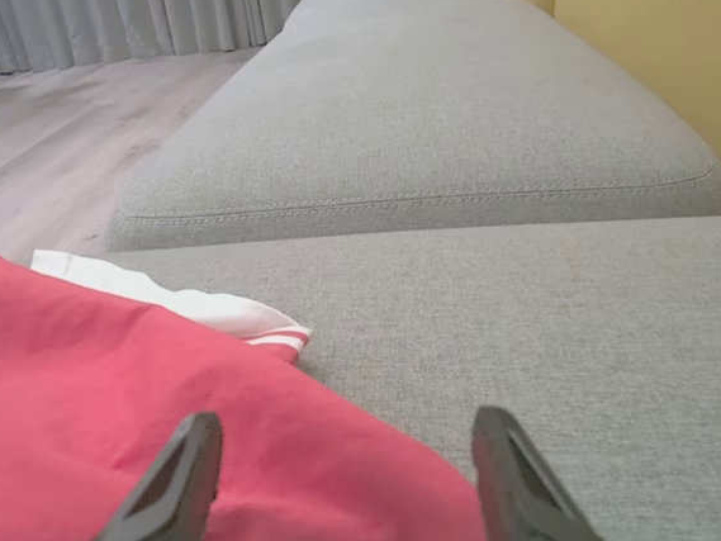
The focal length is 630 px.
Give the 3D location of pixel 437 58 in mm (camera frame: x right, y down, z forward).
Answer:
(91, -246, 799)

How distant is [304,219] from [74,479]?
41.2cm

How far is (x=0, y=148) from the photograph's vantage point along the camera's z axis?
2227 millimetres

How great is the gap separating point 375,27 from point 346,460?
101.7 centimetres

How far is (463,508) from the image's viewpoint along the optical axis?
0.406ft

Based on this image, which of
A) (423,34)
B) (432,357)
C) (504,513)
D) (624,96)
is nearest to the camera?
(504,513)

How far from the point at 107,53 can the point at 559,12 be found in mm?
2985

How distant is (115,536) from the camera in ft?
0.249

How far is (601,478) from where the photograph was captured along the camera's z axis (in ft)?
0.573

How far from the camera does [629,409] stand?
20.1 centimetres

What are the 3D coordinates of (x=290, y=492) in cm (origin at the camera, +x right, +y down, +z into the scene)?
(-1.5, 4.9, 13.3)

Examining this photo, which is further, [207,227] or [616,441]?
[207,227]

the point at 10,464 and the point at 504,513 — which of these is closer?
the point at 504,513

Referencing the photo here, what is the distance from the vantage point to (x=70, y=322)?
20.3 centimetres

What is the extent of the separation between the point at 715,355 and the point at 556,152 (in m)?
0.344

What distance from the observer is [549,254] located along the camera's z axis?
1.034ft

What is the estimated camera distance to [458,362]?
228 mm

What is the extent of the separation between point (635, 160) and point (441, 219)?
0.164 metres

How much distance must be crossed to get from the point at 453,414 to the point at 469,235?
164 millimetres

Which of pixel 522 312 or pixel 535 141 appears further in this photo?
pixel 535 141

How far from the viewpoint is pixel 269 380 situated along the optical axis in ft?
0.479

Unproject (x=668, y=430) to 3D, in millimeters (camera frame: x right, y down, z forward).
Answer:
(96, 49, 191)

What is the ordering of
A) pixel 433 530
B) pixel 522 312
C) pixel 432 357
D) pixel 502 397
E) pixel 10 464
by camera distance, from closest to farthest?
1. pixel 433 530
2. pixel 10 464
3. pixel 502 397
4. pixel 432 357
5. pixel 522 312
